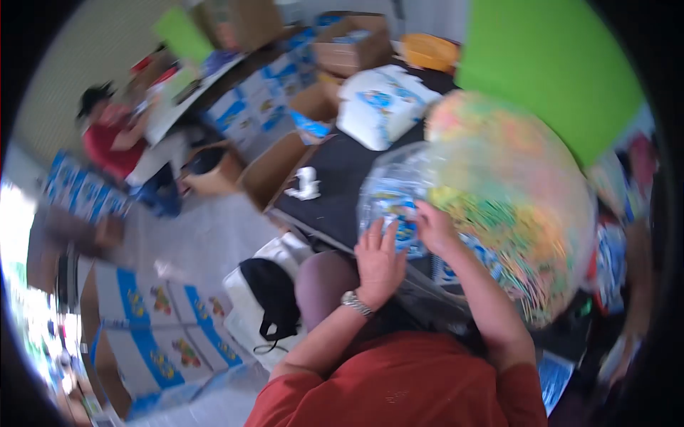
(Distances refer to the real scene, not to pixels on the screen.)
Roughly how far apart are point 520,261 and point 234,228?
138.6 cm

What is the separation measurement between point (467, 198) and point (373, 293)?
0.32m

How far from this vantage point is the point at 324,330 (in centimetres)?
32.7

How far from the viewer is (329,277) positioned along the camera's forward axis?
41.8 centimetres

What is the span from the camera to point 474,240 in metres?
0.41

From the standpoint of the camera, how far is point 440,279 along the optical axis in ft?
1.33

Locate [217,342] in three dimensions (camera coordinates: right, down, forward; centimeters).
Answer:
(-46.5, 49.0, 68.0)

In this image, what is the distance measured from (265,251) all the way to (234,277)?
0.15 meters

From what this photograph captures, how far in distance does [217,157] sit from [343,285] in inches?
42.79

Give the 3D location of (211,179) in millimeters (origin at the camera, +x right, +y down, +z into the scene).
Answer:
(-752, -252, 1185)

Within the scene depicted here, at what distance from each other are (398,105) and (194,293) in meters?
1.07

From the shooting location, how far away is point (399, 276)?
35.2 cm

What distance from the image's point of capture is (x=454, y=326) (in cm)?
41.2

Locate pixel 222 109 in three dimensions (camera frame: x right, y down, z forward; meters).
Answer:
(-0.748, -0.743, 1.194)

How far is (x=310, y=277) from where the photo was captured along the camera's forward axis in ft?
1.36

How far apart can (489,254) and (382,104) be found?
0.48 meters

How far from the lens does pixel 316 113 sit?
103.1cm

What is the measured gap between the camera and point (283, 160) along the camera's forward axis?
100.5cm
